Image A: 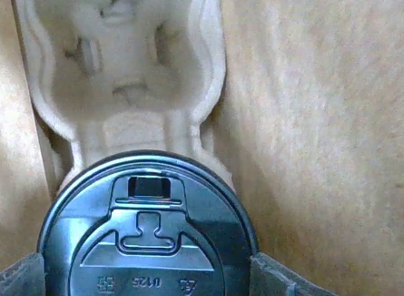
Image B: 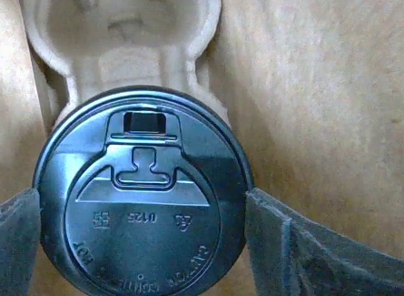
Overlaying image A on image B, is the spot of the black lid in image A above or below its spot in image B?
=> below
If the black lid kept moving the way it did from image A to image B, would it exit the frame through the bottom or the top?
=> the top
